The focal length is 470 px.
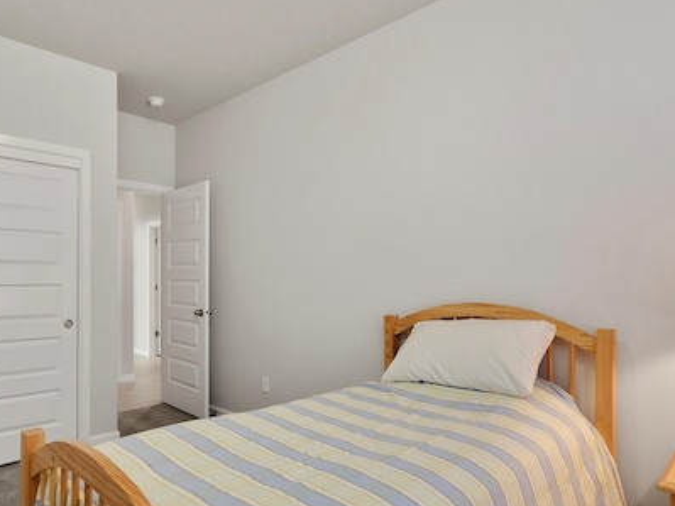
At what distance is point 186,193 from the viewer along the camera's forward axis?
4050mm

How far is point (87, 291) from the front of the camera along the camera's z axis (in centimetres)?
306

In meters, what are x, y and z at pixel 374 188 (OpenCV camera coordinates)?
(0.20, -0.39, 3.05)

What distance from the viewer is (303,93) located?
3.44 meters

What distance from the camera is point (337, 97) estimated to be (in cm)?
325

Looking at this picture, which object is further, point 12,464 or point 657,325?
point 12,464

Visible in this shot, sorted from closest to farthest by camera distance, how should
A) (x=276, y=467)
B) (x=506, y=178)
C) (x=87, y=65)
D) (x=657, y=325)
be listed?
1. (x=276, y=467)
2. (x=657, y=325)
3. (x=506, y=178)
4. (x=87, y=65)

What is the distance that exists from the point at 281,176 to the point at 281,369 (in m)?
1.44

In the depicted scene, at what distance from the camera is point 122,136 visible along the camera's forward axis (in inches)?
159

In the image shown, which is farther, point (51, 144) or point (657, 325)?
point (51, 144)

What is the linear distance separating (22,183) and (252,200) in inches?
64.8

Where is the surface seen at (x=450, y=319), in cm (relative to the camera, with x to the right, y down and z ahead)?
(58, 36, 263)

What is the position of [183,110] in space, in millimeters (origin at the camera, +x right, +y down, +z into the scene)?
(-1376, -1246, 4112)

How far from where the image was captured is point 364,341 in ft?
10.0

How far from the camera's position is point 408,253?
9.45ft

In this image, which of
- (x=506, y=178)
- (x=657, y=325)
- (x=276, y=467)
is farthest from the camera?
(x=506, y=178)

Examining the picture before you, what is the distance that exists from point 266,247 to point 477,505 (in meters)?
2.66

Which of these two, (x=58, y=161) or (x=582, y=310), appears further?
(x=58, y=161)

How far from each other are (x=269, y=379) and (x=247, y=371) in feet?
0.89

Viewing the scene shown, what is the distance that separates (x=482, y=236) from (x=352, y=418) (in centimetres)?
126

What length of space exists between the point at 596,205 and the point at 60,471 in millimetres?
2325

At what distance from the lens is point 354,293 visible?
311 cm

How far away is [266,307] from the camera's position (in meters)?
3.63
